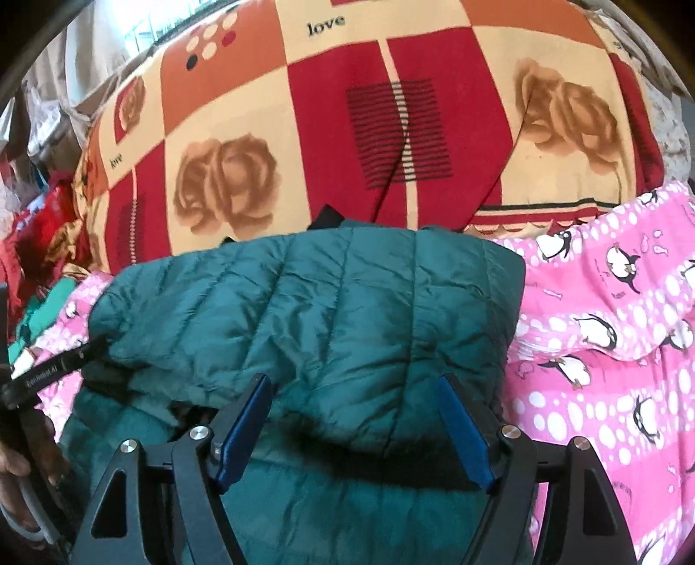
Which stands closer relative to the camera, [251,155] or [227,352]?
[227,352]

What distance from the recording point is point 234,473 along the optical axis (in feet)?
0.211

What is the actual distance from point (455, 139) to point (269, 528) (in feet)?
1.272

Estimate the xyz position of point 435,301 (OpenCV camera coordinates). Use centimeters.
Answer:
(5.4, -0.4, 16.2)

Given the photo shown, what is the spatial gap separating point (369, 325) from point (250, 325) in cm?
7.4

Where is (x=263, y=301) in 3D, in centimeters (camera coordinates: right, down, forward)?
(-5.8, -0.5, 17.4)

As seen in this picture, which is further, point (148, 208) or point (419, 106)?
point (148, 208)

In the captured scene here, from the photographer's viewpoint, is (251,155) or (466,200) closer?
(466,200)

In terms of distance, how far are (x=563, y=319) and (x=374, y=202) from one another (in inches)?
9.35

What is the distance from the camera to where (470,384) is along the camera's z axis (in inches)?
5.02

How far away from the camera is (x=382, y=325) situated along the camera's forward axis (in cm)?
15.6

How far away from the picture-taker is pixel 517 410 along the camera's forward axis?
15.5cm

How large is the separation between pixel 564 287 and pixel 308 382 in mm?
271

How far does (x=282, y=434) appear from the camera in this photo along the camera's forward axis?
14.9 centimetres

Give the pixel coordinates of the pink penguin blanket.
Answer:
[608,348]

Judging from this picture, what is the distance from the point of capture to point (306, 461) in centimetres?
13.6

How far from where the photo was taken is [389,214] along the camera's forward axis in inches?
11.58

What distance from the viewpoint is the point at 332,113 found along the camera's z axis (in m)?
0.267
